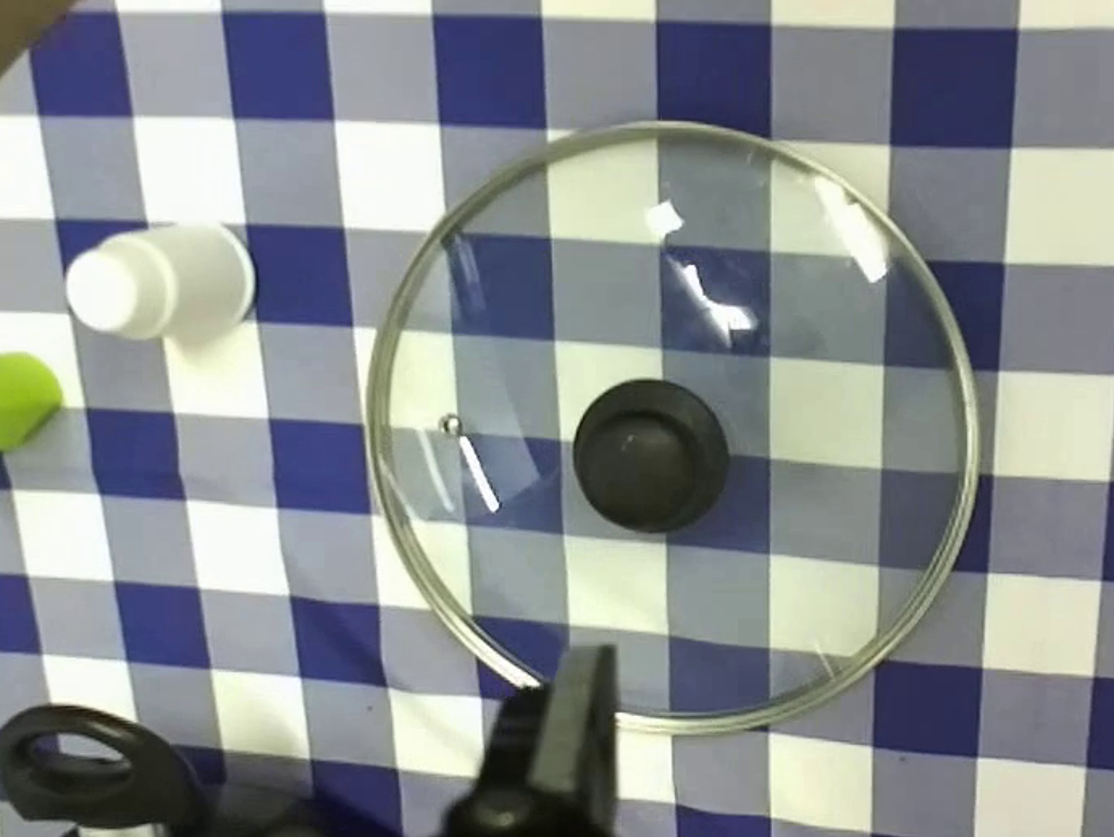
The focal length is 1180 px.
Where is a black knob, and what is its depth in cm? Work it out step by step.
Pixel: (651, 438)
Opposite edges: (573, 456), (727, 456)
Size in pixels = 727 - 573 = 154 px
Physical size ≈ 5.6 cm
Distance = focal length × physical size / size in pixels = 1180 × 5.6 / 154 = 42.9 cm
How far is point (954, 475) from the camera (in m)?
0.460
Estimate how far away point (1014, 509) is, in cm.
46.3
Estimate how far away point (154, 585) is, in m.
0.542
